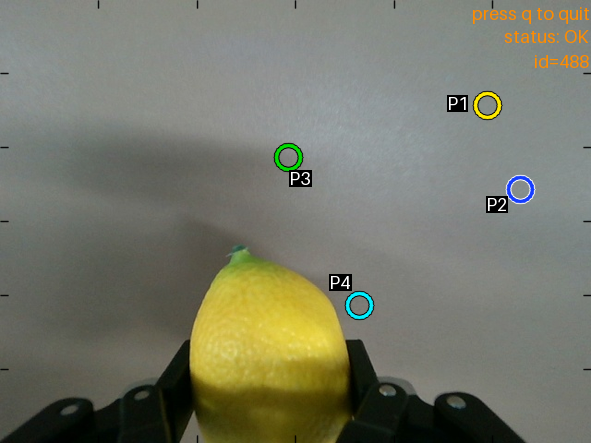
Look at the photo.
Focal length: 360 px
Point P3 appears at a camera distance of 21.2 cm.
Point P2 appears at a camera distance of 22.5 cm.
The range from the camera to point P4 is 23.3 cm.
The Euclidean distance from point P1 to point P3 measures 12.4 cm.
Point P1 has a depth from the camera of 21.4 cm.
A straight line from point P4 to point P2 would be 12.6 cm long.
